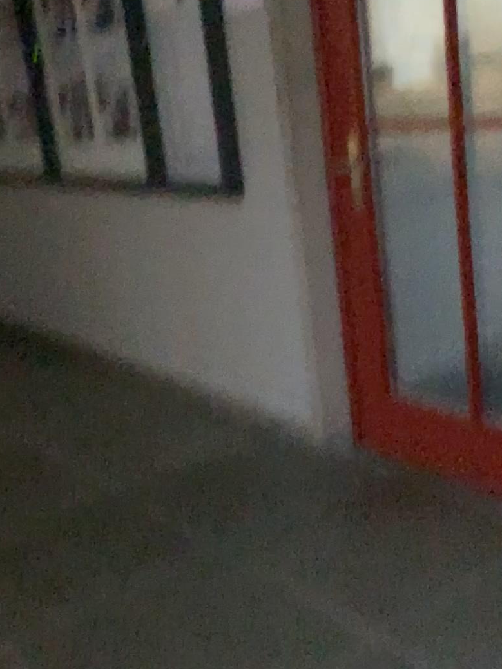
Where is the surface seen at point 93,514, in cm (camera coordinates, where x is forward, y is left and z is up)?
(339, 51, -59)

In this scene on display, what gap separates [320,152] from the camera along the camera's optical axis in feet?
10.8

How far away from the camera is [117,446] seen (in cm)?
398

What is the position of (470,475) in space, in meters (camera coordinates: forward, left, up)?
(3.14, -0.66, -0.42)

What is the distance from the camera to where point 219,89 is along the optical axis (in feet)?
11.8

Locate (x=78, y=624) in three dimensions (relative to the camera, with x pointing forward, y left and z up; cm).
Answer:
(272, 45, -76)

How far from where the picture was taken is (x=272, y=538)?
3.08 metres

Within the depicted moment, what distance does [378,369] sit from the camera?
135 inches

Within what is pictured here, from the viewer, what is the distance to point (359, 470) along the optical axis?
346cm

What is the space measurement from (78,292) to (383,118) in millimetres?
2170

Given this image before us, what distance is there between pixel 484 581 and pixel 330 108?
4.92ft

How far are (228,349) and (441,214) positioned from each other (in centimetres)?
118

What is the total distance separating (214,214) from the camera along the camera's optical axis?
384 centimetres

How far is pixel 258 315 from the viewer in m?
3.76

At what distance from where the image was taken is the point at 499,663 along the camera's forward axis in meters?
2.36
